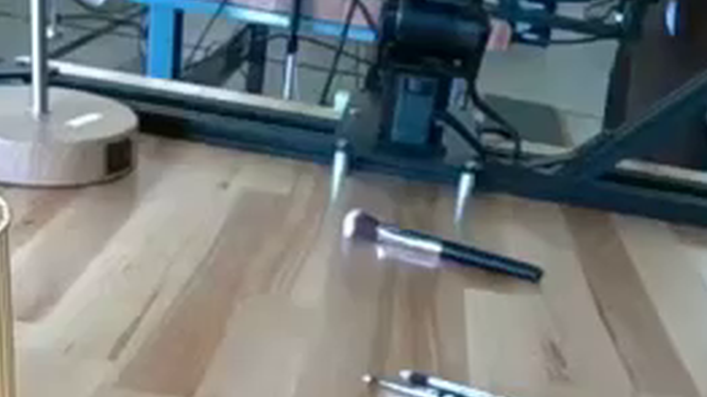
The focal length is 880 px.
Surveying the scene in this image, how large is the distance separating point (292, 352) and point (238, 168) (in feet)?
0.919

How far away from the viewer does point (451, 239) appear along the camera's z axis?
2.094 feet

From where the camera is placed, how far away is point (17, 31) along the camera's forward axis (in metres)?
4.072

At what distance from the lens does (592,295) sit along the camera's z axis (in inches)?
22.79

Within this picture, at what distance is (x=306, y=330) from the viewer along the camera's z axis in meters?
0.478

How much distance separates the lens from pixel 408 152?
752 mm

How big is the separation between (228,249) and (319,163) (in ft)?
0.679

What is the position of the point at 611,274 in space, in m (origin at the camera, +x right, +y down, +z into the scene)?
(0.185, 0.054, 0.615)

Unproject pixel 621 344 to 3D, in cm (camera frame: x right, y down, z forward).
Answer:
(16.3, 8.8, 51.5)

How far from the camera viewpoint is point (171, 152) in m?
0.722

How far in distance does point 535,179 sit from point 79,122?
1.205ft

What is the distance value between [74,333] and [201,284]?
88mm

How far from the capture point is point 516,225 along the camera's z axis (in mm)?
683

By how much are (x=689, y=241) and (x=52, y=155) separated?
49.4 centimetres

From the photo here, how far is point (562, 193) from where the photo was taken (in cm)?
75.2

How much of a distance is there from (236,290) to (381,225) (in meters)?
0.152

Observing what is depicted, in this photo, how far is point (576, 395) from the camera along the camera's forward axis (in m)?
0.452

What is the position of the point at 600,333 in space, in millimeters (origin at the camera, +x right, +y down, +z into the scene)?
(153, 83, 527)
